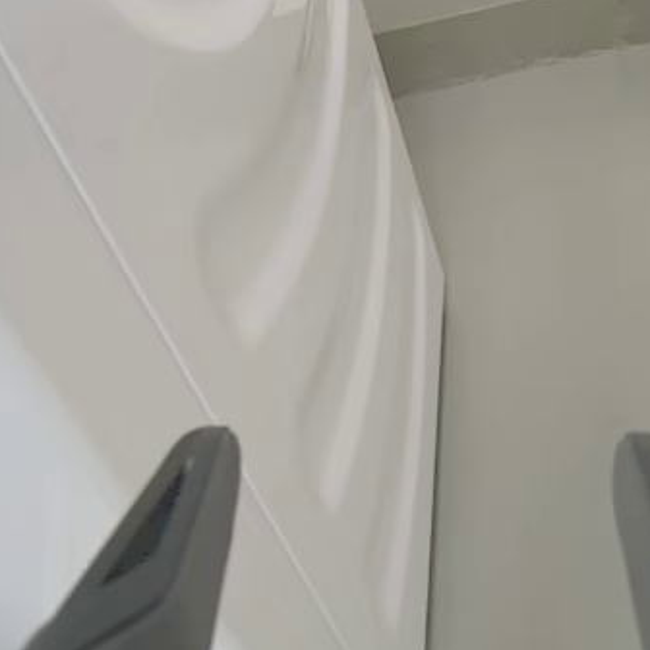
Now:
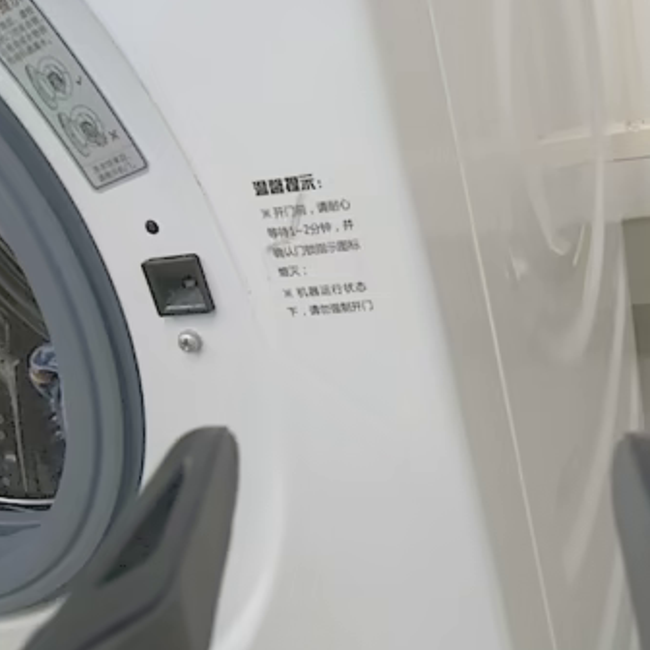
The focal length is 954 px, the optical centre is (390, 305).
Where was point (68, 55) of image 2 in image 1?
out of view
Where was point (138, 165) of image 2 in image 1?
out of view
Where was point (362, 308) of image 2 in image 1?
out of view
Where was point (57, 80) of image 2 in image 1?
out of view
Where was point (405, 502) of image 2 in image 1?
out of view
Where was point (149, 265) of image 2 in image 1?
out of view
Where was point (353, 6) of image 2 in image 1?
out of view
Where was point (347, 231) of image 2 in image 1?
out of view
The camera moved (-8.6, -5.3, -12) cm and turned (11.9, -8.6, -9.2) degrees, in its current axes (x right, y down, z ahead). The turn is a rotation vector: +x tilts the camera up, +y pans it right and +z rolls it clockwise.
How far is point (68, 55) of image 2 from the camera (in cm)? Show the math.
In image 1: out of view, so can't triangulate
Depth by eye ≈ 28.9 cm
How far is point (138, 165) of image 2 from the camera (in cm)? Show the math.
In image 1: out of view, so can't triangulate
Depth by eye ≈ 30.2 cm
